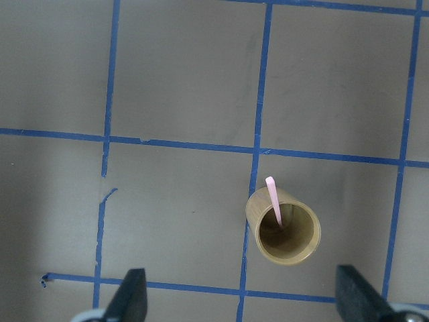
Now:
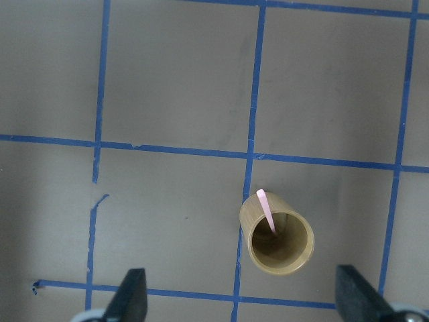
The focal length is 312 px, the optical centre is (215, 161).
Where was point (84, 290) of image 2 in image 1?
[92, 284]
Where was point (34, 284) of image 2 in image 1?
[43, 277]
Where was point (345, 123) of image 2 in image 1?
[350, 118]
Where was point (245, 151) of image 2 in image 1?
[252, 146]
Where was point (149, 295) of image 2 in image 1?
[154, 290]
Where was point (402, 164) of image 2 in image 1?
[406, 159]
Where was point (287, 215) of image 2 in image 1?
[293, 207]
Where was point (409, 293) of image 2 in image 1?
[414, 287]
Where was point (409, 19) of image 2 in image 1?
[413, 17]
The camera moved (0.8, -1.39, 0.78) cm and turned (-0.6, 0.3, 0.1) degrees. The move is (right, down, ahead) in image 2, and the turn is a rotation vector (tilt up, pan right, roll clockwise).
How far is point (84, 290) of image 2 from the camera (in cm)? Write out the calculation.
In image 1: (92, 284)
Lens distortion: small
Without the rotation = (92, 284) rotated by (0.6, -0.3, -0.1) degrees = (91, 281)
Parallax in y = 281 - 290 = -9 px, too small to triangulate
Depth by eye: about 51.7 cm
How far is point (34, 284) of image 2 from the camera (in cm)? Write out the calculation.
In image 1: (43, 277)
Lens distortion: small
Without the rotation = (43, 277) rotated by (0.6, -0.3, -0.1) degrees = (42, 274)
Parallax in y = 274 - 284 = -10 px
Pixels from centre = 274 - 161 = 113 px
Depth = (focal length * move down - pixels from centre * move ahead) / parallax = (312 * (-1.39) - 113 * 0.78) / (-10) = (-433.68 - 88.14) / (-10) = -521.82 / (-10) = 52.2 cm
